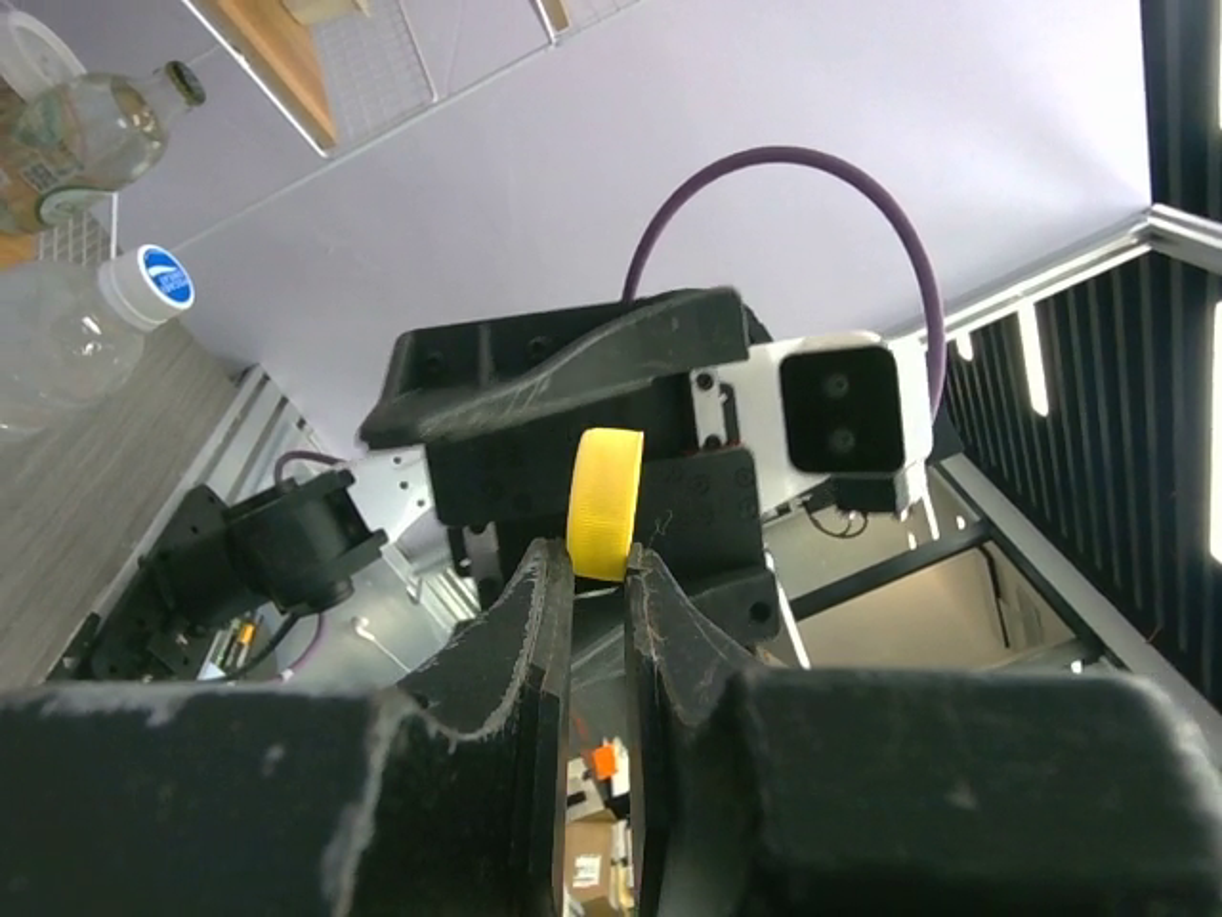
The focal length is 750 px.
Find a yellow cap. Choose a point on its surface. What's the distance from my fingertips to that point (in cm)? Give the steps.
Where the fingertips would meet: at (595, 554), depth ~ 14.9 cm
Yellow cap: at (604, 488), depth ~ 13.5 cm
Forward = object depth - fingertip depth = 13.5 - 14.9 = -1.4 cm
Right of the fingertips ~ 0.2 cm
Down from the fingertips ~ -1.4 cm
Distance = sqrt(forward**2 + right**2 + down**2) = sqrt((-1.4)**2 + 0.2**2 + (-1.4)**2) = 2.0 cm
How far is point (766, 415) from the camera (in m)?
0.249
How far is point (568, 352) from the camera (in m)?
0.184
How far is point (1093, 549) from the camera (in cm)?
400.5
